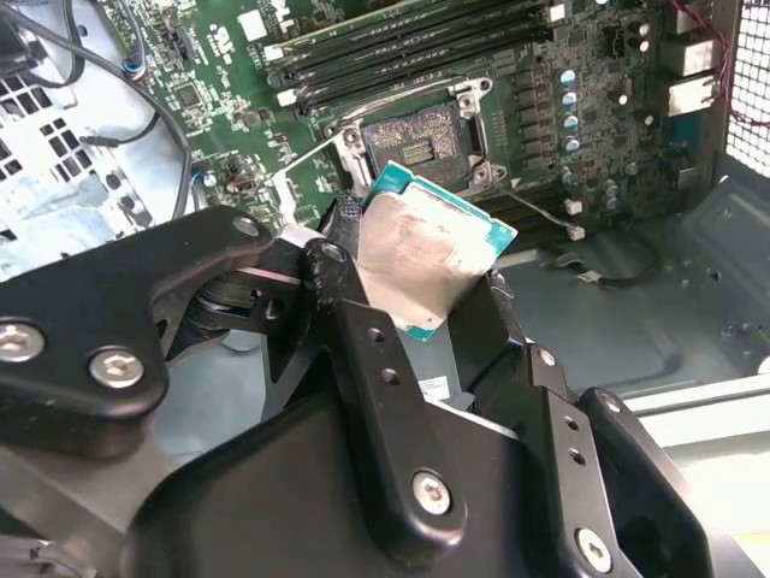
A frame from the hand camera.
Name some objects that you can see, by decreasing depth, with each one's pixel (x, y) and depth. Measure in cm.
- black cable: [563, 259]; 31.9 cm
- black cable: [100, 141]; 29.8 cm
- green motherboard: [284, 107]; 28.4 cm
- black cable: [77, 64]; 25.9 cm
- black cable: [137, 60]; 25.6 cm
- red cable: [699, 19]; 23.1 cm

